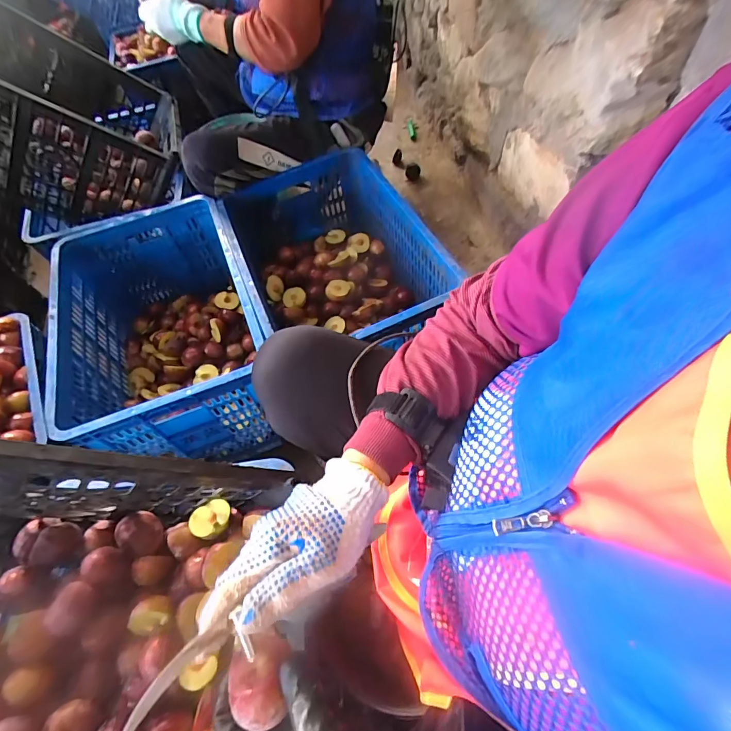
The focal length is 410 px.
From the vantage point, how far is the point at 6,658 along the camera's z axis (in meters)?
0.45

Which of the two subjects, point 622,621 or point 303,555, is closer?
point 622,621

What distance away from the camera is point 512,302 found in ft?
1.04

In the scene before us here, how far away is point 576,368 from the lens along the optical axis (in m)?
0.23

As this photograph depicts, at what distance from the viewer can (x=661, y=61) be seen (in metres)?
0.64

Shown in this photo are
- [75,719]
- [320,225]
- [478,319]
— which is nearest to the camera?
[478,319]

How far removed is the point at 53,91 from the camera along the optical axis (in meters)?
1.10

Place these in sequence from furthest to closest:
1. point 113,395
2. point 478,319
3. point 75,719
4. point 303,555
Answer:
point 113,395 > point 75,719 > point 478,319 > point 303,555

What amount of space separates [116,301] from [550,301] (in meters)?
1.14

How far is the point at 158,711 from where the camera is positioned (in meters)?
0.46

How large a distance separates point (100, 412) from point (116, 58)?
4.365 ft

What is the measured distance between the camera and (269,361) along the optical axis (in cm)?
48.5

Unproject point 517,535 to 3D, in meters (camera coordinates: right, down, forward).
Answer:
(0.092, 0.103, 0.246)

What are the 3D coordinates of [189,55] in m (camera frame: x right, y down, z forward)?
(-0.435, -0.765, 1.012)

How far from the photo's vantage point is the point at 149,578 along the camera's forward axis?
52.6 centimetres

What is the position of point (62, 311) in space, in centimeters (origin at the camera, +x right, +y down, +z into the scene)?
(-59.9, -10.7, 80.8)

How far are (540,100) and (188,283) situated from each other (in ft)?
3.24

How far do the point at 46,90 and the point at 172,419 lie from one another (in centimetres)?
103.5

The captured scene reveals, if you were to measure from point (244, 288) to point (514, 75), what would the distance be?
31.38 inches

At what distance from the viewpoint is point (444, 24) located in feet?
3.83

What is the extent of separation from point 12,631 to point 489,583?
0.53m

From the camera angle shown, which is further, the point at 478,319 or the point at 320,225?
the point at 320,225

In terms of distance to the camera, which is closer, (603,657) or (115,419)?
(603,657)
